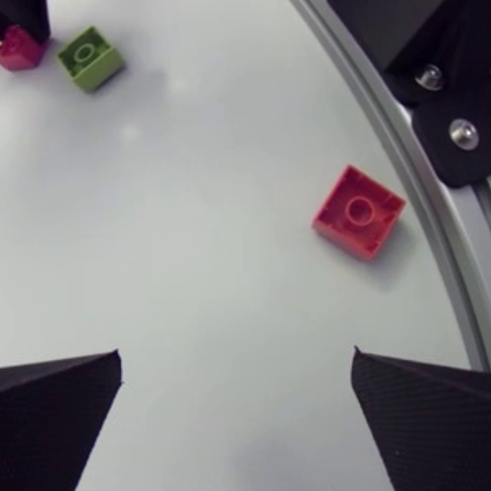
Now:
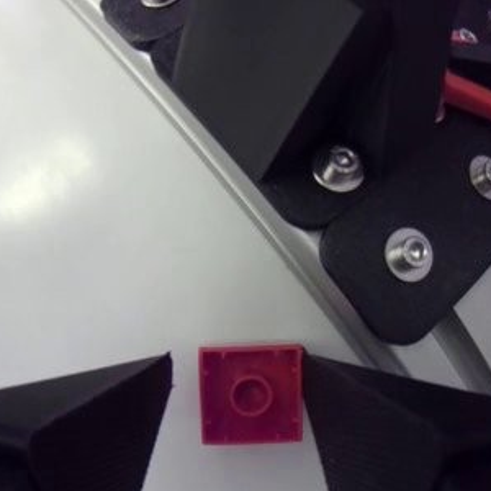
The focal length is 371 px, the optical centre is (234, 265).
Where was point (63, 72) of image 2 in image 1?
out of view
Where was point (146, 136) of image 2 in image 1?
[300, 44]
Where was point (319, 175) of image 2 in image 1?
[418, 78]
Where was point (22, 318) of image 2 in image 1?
[177, 138]
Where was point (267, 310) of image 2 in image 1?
[363, 170]
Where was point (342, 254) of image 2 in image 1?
[424, 121]
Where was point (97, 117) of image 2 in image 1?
[265, 24]
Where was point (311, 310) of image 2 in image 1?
[393, 180]
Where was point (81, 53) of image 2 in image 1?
out of view
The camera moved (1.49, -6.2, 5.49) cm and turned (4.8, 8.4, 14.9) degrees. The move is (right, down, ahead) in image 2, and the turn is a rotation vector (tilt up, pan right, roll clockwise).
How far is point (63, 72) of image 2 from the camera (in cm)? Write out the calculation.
Same point in image 1: out of view, so can't triangulate
Depth by eye ≈ 15.3 cm
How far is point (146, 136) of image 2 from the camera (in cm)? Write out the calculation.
Same point in image 1: (300, 44)
Lens distortion: too large to triangulate
Depth by eye ≈ 14.7 cm
